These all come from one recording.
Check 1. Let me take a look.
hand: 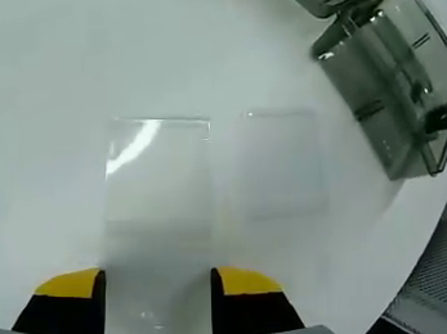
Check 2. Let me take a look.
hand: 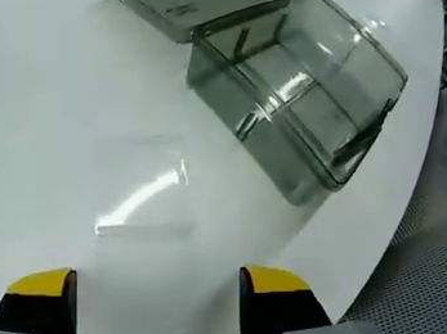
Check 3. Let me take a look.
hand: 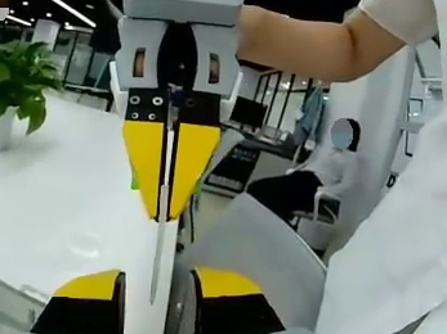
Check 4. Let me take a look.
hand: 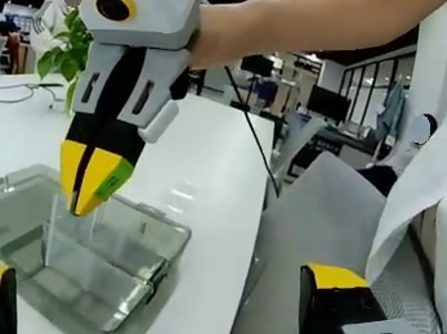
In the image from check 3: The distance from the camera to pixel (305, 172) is seventy-nine inches.
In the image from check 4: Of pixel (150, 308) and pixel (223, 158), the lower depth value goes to pixel (150, 308).
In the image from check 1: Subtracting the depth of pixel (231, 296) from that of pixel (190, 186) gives two inches.
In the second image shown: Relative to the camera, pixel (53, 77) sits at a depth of six inches.
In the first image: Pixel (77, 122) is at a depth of five inches.
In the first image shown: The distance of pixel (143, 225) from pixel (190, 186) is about one inch.
